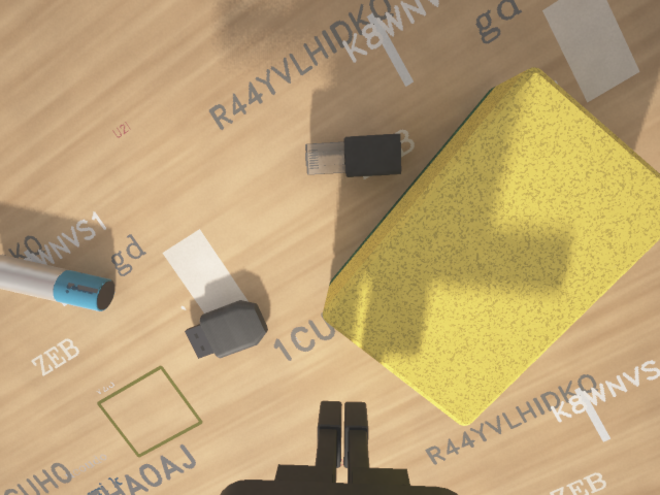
Tell me the distance from the viewpoint to the sponge near (497,246). Roughly is fine. 0.13 m.
Find the distance between the spot at pixel (178,124) and the camera. Roughly is fine. 0.17 m.
Between the battery near (56,284) and the sponge near (497,246), what's the distance? Roughly is fine. 0.17 m.
how far away is the battery near (56,284) from the camera in this shot
Roughly is fine. 0.17 m.
The plug near (228,330) is how far from the camera? Roughly is fine. 0.18 m.
What is the distance between the camera and the spot at pixel (37,314)? Roughly is fine. 0.19 m.
Need depth of the spot at pixel (213,452) from the camera. Roughly is fine. 0.20 m.
the depth at the spot at pixel (289,375)? Roughly is fine. 0.19 m.
